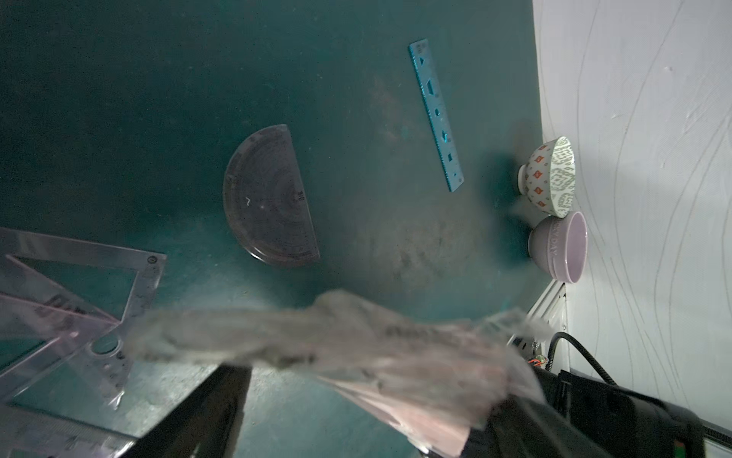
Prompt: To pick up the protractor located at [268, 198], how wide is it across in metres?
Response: 0.056 m

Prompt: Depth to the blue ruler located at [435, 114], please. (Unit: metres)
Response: Roughly 0.289 m.

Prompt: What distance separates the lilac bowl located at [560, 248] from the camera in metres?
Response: Roughly 0.399 m from the viewpoint.

